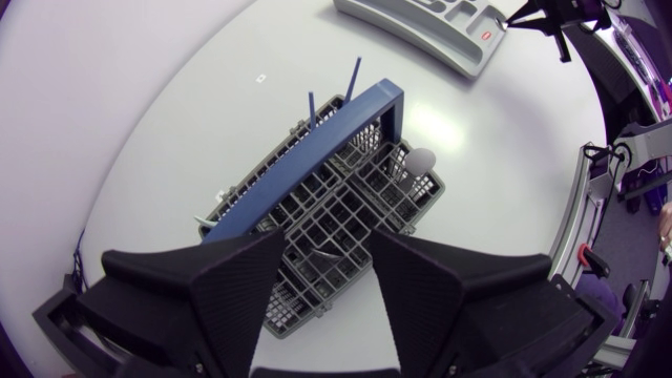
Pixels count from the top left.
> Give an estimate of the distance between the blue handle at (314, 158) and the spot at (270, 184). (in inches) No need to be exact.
1 inch
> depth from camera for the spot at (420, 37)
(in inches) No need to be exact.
13 inches
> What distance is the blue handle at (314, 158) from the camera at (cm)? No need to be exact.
12 centimeters
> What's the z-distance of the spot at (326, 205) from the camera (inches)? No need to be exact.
8 inches
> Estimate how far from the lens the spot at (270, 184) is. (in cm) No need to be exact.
12 centimeters
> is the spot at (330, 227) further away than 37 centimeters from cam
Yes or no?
no
